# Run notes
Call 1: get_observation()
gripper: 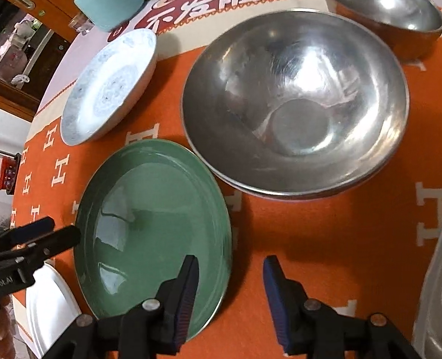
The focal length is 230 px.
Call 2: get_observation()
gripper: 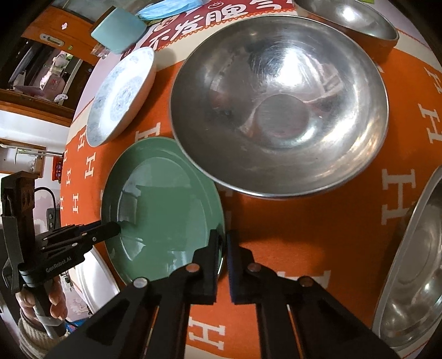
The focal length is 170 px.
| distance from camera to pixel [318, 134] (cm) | 8 |
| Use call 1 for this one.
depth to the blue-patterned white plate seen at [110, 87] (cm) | 27 |
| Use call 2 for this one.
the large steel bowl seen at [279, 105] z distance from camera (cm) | 10 |
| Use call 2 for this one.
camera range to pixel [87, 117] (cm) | 29 |
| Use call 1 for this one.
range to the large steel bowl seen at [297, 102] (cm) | 13 |
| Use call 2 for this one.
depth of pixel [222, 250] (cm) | 12 |
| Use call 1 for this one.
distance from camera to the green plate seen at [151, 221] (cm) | 18 |
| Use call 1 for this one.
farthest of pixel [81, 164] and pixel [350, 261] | pixel [81, 164] |
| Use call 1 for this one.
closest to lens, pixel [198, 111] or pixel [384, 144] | pixel [384, 144] |
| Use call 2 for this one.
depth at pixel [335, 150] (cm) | 7 |
